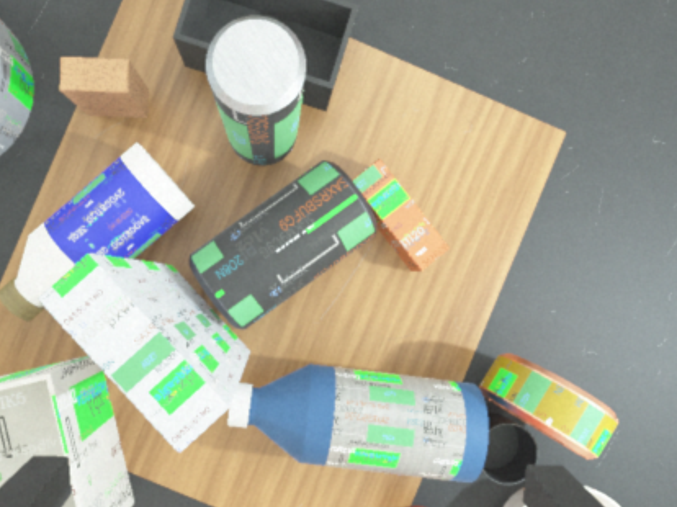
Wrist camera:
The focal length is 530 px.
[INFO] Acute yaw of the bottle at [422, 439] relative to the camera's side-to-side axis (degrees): 7
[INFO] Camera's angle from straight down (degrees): 7
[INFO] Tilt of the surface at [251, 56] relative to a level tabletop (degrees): 0
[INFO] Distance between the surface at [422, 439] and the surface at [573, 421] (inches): 3.7
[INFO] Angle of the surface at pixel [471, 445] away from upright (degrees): 89
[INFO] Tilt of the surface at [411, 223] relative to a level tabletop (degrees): 0
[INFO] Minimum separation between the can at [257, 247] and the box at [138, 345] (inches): 0.3
